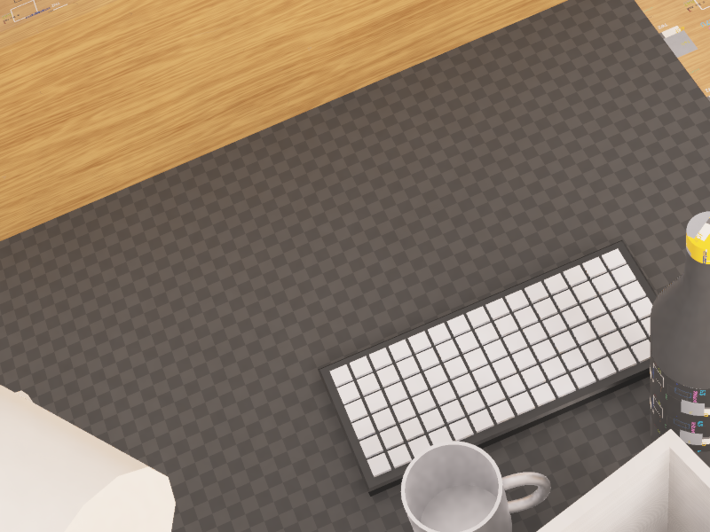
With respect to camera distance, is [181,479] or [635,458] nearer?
[635,458]

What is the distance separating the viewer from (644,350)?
112.5cm

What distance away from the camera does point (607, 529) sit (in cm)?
95.3

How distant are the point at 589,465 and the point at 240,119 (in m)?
0.505

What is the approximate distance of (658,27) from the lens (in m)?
2.291

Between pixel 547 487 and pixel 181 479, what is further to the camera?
pixel 181 479

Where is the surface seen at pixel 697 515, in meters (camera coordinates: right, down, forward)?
(0.248, 0.181, 0.953)

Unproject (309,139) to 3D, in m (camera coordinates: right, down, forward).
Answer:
(-0.047, -0.129, 1.341)

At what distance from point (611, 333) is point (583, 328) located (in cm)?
2.5

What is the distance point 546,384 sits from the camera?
112.5 centimetres

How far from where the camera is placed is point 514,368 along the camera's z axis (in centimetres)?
113.9

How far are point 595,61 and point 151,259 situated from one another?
0.488 m

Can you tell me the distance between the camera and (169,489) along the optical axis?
0.676m

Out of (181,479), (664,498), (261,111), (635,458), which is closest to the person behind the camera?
(635,458)

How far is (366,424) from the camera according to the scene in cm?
113.7

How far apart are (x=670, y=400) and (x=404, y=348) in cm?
26.6

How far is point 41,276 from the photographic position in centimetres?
131.2

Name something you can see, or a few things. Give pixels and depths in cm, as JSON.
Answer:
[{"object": "keyboard", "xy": [495, 364], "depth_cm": 114.4}]
